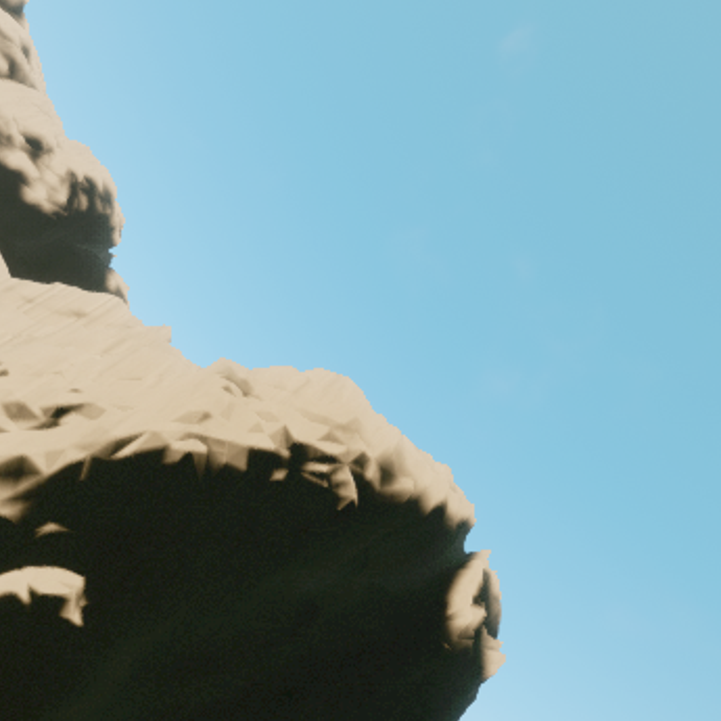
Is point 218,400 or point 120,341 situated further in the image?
point 120,341

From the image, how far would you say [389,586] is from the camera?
23428mm

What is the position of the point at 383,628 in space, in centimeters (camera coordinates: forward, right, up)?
(2151, 57, -825)

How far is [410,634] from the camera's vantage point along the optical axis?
21.0m

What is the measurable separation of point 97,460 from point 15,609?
12.2ft

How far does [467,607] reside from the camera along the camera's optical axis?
22.6m

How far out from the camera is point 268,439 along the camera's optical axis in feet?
63.7

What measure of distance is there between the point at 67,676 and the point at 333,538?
7.98 m

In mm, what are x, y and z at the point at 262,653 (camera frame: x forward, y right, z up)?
(19860, -2989, -8461)

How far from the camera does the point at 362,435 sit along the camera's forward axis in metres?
21.4

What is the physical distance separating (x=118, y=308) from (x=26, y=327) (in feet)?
28.2

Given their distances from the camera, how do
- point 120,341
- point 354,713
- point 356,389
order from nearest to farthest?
point 354,713, point 356,389, point 120,341

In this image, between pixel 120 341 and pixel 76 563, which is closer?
pixel 76 563

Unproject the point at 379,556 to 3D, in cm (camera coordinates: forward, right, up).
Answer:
(2281, 48, -645)

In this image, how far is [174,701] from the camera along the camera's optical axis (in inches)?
739

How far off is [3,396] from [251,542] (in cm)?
807

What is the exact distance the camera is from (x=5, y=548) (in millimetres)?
15903

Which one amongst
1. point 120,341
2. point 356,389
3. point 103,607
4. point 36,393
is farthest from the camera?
point 120,341

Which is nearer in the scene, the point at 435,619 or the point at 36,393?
the point at 36,393

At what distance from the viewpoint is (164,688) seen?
18.4 m

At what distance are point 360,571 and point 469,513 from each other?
514 centimetres

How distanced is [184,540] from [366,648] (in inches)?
273

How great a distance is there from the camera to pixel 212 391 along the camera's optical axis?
64.1ft
